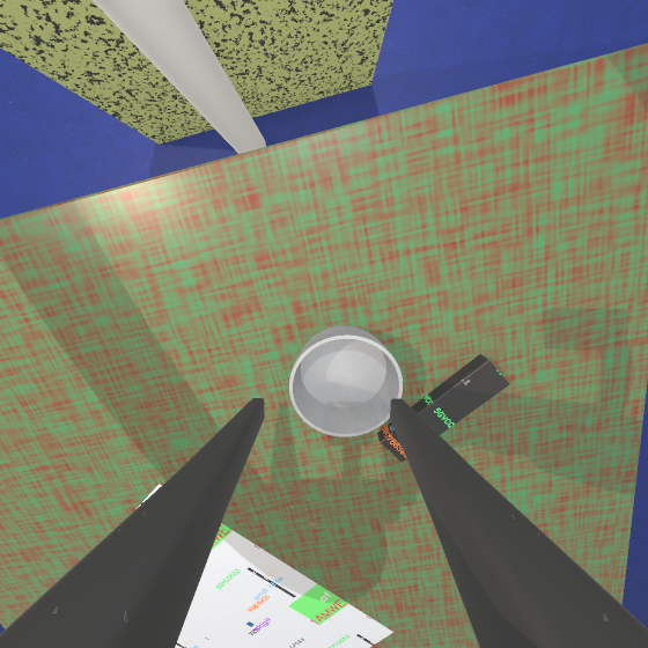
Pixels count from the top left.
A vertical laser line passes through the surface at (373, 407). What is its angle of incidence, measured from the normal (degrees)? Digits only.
83

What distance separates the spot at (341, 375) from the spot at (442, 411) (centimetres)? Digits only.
7.9

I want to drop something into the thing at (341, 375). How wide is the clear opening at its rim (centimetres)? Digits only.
6.8

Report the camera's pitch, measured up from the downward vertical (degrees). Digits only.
16

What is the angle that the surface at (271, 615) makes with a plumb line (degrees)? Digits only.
90

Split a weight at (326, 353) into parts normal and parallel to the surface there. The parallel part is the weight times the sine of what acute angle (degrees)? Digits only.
0

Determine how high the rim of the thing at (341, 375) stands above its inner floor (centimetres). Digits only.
2.7

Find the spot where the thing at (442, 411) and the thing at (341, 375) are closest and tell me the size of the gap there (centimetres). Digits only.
2.7

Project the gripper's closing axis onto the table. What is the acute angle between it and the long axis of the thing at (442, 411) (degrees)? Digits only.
44

